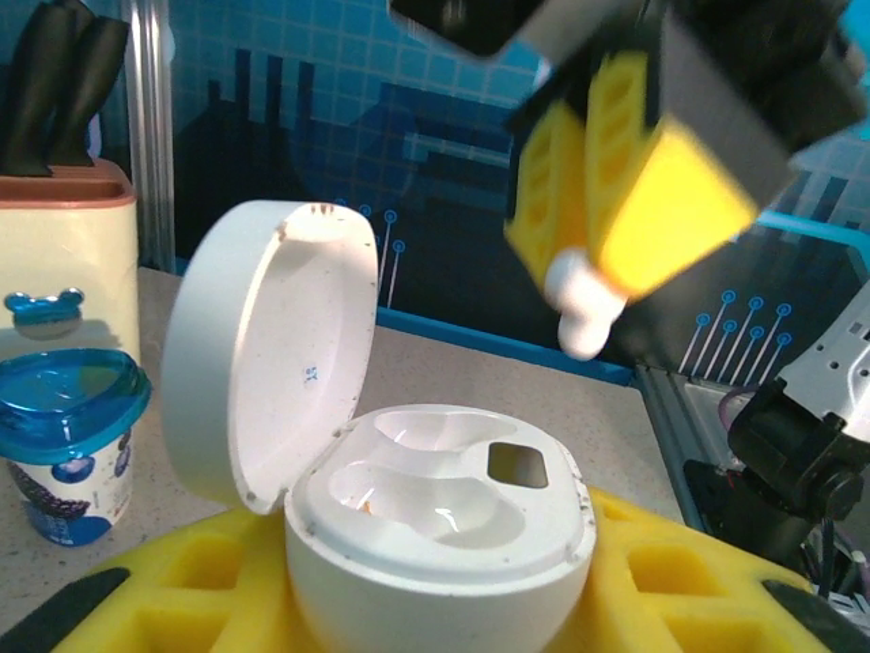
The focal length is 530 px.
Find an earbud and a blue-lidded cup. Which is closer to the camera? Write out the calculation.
Earbud: at (586, 305), depth ~ 12.6 cm
Blue-lidded cup: at (68, 436), depth ~ 30.4 cm
Comparison: 12.6 < 30.4
Closer: earbud
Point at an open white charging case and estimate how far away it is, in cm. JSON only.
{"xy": [438, 533], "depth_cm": 6.1}
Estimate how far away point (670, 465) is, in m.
0.552
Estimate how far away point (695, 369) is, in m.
0.738
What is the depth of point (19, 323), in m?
0.372
